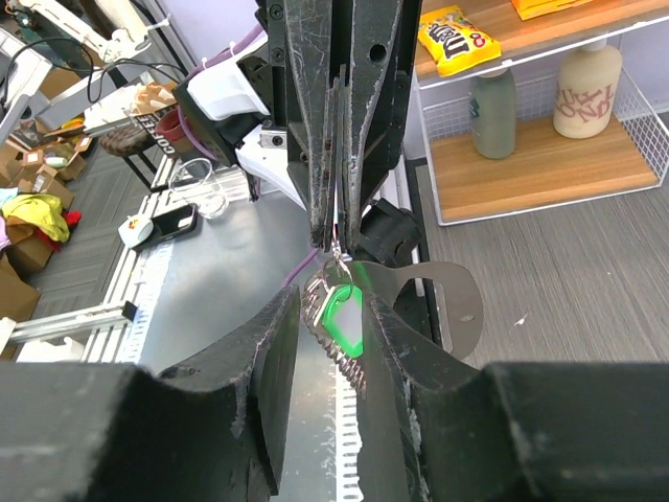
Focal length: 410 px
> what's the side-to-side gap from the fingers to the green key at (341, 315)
right 0.5 cm
